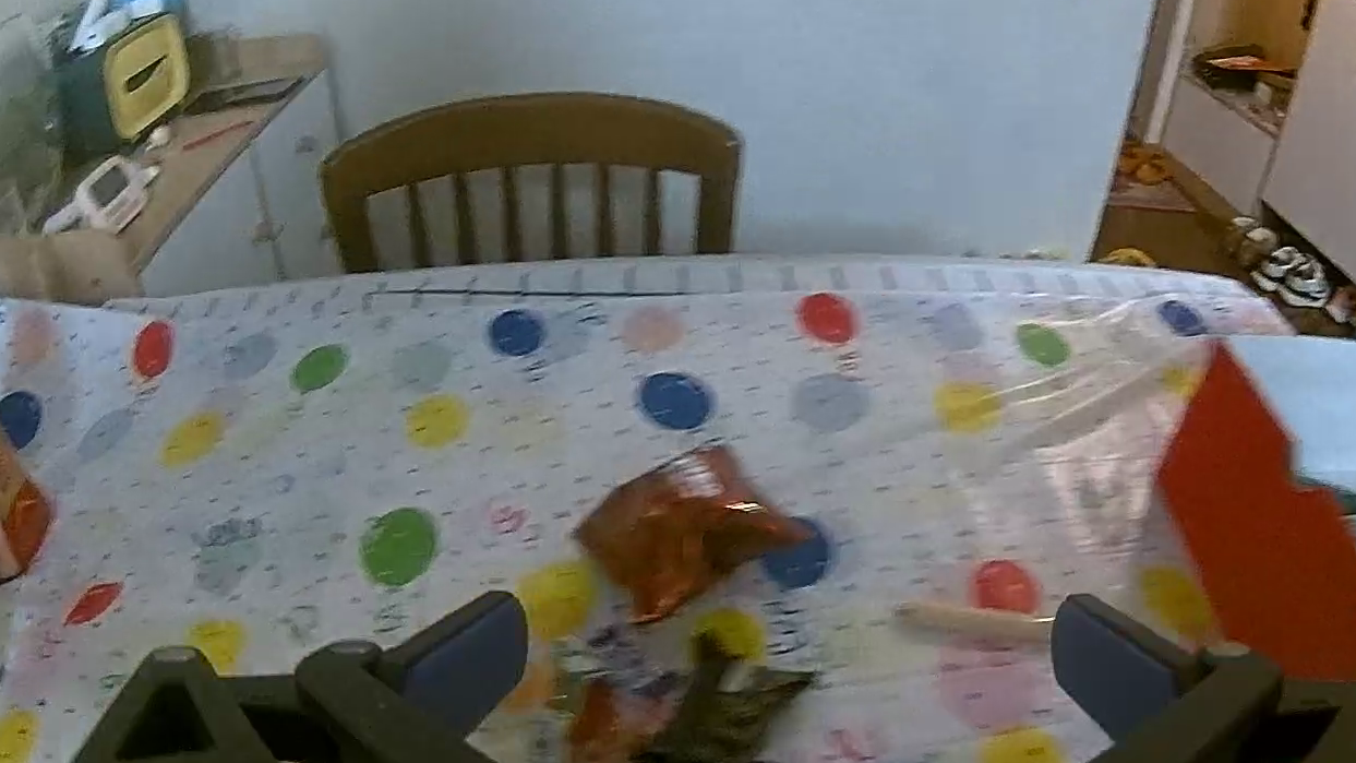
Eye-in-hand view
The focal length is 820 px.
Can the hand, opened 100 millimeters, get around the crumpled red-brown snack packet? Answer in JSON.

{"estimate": true}

